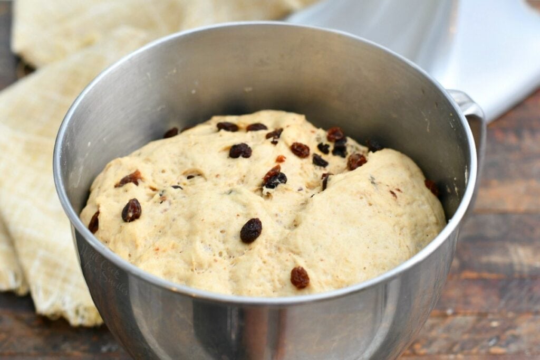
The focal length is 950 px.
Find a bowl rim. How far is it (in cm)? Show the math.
Location: (257, 300)
Edges: (56, 183), (474, 189)
Size in the image = sqrt((474 - 56)^2 + (189 - 183)^2) = 418 px
True size: about 20.1 cm
Depth = focal length * true size / size in the image = 950 * 20.1 / 418 = 45.7 cm
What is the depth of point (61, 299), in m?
0.65
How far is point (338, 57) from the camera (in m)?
0.59
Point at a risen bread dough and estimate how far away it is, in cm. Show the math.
Location: (286, 212)
Edges: (88, 205), (442, 216)
Size in the image = sqrt((442 - 88)^2 + (216 - 205)^2) = 354 px
True size: about 19.8 cm
Depth = focal length * true size / size in the image = 950 * 19.8 / 354 = 53.1 cm
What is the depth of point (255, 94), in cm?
62.2
